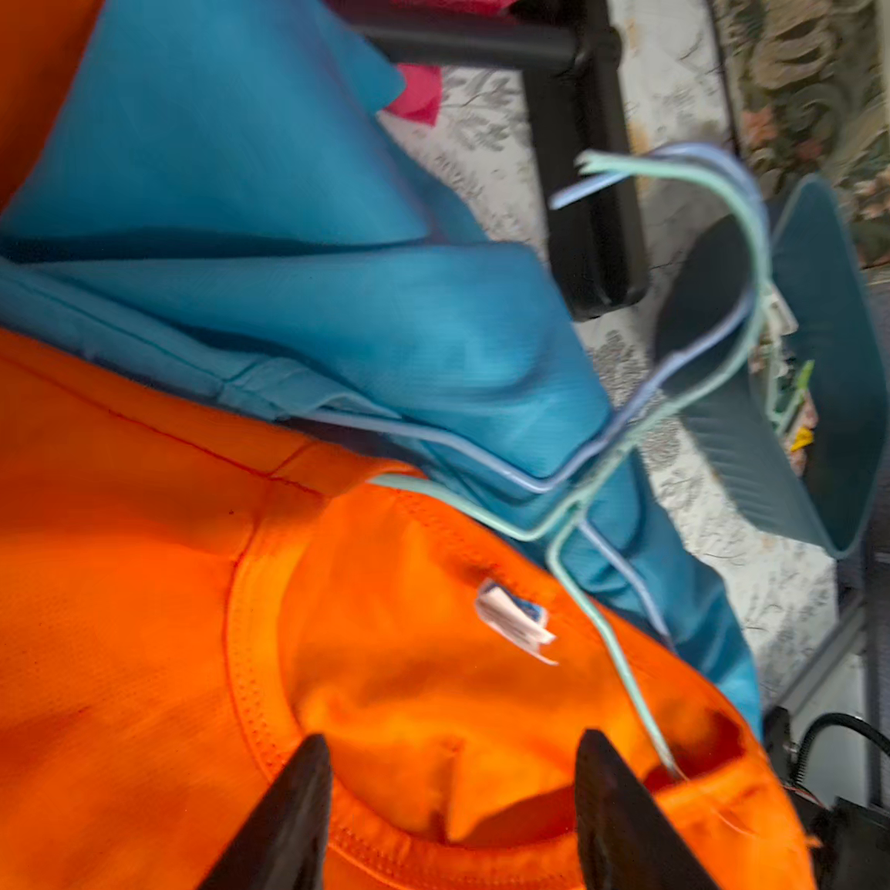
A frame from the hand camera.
Seen from the wrist camera, the orange shirt at x=50, y=589 is offset from the fingertips by 9.4 cm left.
The forward offset of the orange shirt at x=50, y=589 from the gripper's fingertips along the tool axis is 3.5 cm.
